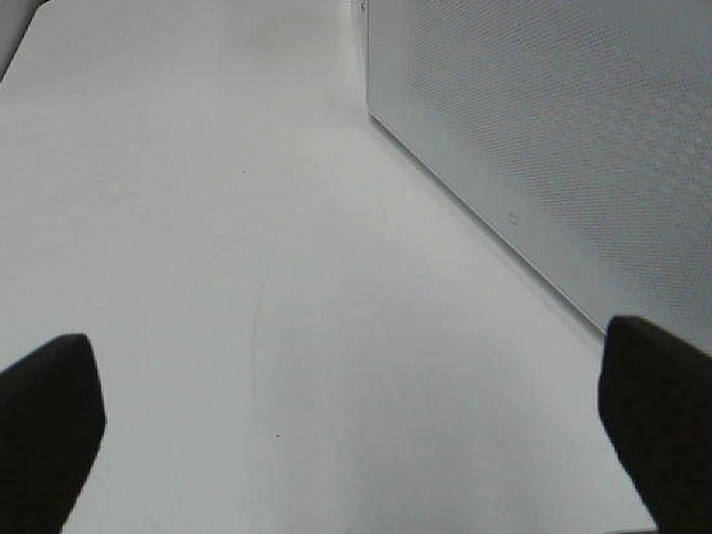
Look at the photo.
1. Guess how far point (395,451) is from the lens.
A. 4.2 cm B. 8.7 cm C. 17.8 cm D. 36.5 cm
D
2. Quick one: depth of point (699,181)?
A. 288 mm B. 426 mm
A
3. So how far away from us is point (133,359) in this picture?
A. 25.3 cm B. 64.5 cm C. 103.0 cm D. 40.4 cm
D
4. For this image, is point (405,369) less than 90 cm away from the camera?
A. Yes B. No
A
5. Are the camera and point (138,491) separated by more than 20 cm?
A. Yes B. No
A
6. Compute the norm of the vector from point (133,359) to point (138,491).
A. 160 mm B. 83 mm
B
